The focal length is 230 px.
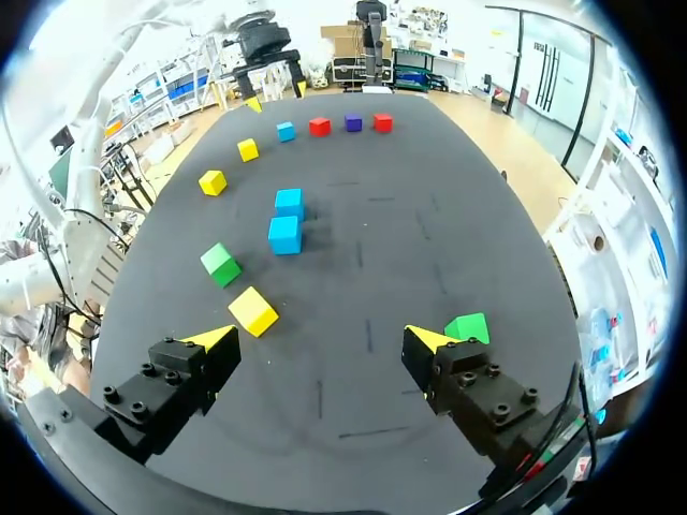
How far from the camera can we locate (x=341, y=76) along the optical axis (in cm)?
269.9

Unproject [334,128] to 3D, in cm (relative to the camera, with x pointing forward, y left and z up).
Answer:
(43.3, -1.2, 25.8)

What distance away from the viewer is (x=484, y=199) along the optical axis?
28.6 cm

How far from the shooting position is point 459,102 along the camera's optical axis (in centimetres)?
265.5

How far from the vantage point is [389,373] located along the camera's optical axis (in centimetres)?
17.1

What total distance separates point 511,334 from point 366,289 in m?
0.173

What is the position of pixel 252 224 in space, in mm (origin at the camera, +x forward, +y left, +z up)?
(284, 99, 32)

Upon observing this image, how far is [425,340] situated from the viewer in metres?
0.083

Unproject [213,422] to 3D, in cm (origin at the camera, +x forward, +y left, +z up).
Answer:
(14.6, 10.9, -16.3)

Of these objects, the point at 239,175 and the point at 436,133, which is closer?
the point at 239,175

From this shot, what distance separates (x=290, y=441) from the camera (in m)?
0.139

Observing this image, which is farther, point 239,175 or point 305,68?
point 305,68

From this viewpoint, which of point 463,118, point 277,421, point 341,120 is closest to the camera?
point 277,421

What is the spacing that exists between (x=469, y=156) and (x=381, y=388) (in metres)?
0.430

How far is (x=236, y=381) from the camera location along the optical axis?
172 millimetres

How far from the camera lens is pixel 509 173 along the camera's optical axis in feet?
5.032

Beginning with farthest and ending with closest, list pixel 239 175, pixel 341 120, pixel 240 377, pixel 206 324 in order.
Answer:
pixel 341 120 > pixel 239 175 > pixel 206 324 > pixel 240 377

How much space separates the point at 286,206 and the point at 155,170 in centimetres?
292.4

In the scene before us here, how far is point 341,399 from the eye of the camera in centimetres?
16.1

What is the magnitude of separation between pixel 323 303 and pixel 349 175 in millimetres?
202

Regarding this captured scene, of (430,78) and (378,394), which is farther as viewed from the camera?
(430,78)

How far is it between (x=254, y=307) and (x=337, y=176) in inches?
9.02

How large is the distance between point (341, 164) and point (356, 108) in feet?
0.906
